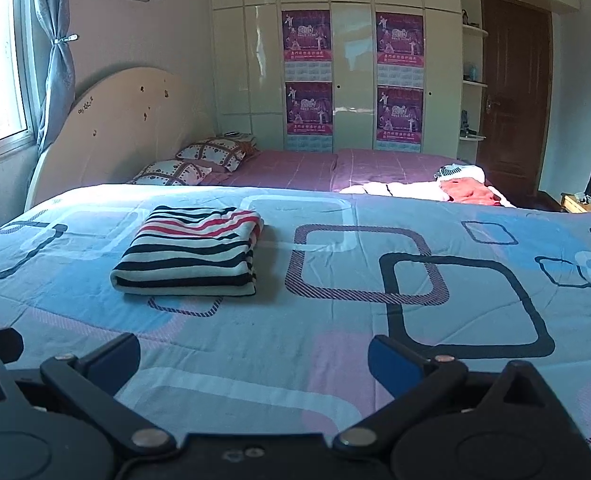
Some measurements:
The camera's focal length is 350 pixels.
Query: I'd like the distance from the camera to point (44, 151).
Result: Approximately 111.9 centimeters
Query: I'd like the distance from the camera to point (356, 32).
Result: Approximately 250.3 centimeters
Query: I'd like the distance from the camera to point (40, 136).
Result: Approximately 111.6 centimeters
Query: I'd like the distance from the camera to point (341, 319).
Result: Approximately 46.3 centimeters
